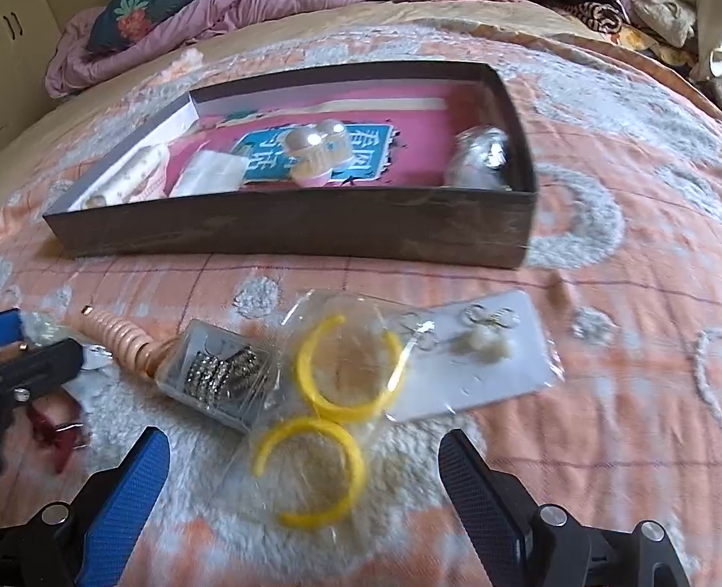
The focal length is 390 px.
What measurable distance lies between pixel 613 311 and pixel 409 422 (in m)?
0.100

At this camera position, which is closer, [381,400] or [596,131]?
[381,400]

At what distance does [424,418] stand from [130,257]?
193mm

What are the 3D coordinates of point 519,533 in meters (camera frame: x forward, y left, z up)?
(0.066, -0.035, -0.049)

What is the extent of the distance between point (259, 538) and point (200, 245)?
0.489ft

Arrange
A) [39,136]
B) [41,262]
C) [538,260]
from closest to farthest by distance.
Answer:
1. [538,260]
2. [41,262]
3. [39,136]

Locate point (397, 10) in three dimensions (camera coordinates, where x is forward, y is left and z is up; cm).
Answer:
(88.8, -13.3, 79.5)

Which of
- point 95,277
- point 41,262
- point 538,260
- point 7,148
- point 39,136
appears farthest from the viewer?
point 7,148

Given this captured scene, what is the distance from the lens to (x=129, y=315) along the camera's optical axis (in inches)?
6.95

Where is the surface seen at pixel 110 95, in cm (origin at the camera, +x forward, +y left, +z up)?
(79.7, 64.1, 55.8)

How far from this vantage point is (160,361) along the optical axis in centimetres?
14.3

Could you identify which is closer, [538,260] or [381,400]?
[381,400]

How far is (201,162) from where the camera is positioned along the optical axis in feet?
0.779

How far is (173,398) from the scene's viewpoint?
14.6cm

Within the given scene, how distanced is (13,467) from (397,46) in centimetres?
63.8

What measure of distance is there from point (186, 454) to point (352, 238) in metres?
0.115

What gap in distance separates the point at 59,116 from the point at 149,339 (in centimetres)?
126.1

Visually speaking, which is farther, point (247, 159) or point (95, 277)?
point (247, 159)

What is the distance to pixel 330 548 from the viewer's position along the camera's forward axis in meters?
0.104

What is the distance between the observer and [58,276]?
0.696 feet

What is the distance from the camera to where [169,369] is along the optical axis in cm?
13.5

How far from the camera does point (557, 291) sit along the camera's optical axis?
0.155 m

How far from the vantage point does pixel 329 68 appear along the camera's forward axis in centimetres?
32.1
